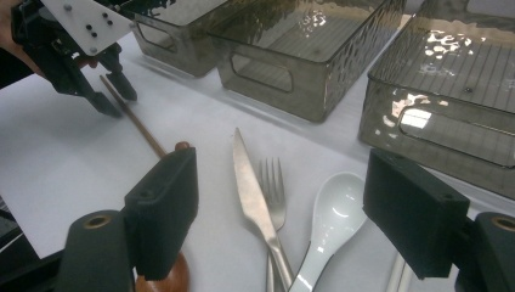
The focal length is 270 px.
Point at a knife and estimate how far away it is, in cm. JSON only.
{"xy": [254, 206], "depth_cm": 21.9}
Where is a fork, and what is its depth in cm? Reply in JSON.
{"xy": [271, 173], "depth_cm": 25.6}
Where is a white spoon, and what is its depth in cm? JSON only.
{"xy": [338, 214], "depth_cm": 20.7}
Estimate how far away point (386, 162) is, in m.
0.087
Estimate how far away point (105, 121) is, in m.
0.342
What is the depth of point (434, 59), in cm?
33.7
